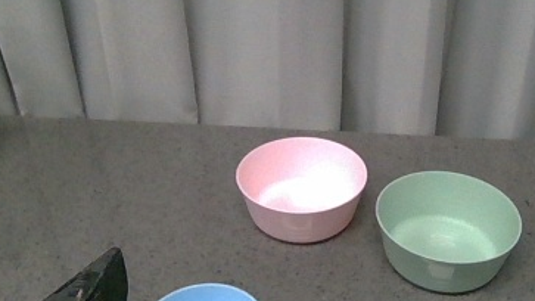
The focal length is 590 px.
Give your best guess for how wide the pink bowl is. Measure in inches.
4.4 inches

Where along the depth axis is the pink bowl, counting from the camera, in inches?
23.2 inches

